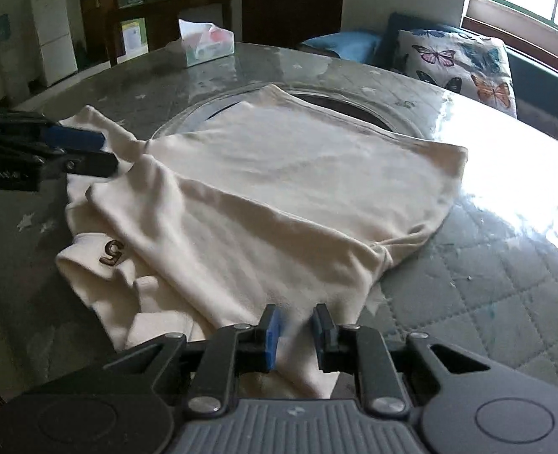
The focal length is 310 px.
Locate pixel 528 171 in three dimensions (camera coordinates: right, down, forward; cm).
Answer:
(33.1, -7.9, 31.5)

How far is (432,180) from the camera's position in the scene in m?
0.28

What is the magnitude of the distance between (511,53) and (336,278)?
1.85 m

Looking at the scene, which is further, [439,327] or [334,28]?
[334,28]

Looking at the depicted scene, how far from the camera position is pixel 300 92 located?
0.44m

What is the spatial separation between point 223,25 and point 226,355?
9.123 feet

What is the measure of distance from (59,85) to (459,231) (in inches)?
171.61

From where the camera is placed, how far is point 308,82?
0.47m

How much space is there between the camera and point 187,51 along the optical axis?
0.52 metres

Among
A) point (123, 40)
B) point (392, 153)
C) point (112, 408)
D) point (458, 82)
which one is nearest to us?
point (112, 408)

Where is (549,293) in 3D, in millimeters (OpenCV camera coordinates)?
(226, 54, 184)

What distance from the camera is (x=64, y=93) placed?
0.53 metres

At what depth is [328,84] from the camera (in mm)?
468

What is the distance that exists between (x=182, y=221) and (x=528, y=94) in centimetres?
188.6

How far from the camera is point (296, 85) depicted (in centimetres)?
45.9

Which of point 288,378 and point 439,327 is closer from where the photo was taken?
point 288,378

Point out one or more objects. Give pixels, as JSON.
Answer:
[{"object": "bench", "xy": [551, 96]}]

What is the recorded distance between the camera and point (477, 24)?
1424 millimetres
